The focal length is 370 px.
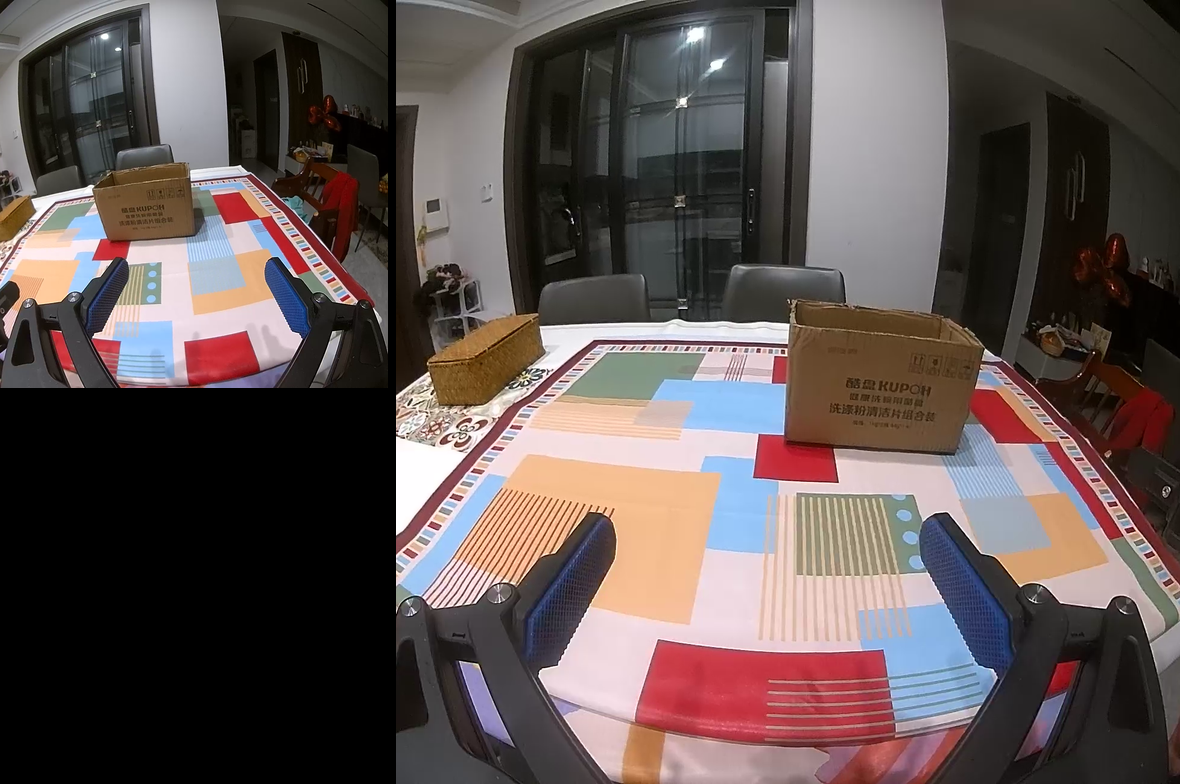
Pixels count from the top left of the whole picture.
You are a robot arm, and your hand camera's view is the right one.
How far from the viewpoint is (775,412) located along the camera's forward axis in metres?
0.534

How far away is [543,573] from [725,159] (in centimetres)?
174.7

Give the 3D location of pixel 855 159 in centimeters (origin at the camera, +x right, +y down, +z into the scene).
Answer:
(29.2, -96.3, 130.3)

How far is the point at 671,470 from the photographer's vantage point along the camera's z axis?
15.96 inches

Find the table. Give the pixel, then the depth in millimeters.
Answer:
[712, 543], 318 millimeters

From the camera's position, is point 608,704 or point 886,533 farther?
point 886,533

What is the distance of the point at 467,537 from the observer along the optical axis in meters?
0.263

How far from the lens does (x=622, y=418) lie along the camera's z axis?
0.495 meters

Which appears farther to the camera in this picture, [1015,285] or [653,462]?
[1015,285]

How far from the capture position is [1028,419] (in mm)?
557

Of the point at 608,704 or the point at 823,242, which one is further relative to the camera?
the point at 823,242

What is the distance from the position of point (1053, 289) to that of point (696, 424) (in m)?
2.796

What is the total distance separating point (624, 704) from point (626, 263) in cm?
185.7

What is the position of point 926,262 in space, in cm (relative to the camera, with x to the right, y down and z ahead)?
(62.3, -57.9, 149.7)

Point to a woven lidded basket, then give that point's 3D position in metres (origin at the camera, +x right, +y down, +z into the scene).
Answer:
(486, 359), at (-0.539, -0.066, 0.503)

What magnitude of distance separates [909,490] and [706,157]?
64.05 inches

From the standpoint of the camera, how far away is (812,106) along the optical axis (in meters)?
1.196

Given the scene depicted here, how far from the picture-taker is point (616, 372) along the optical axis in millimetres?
628

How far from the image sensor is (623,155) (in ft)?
4.528
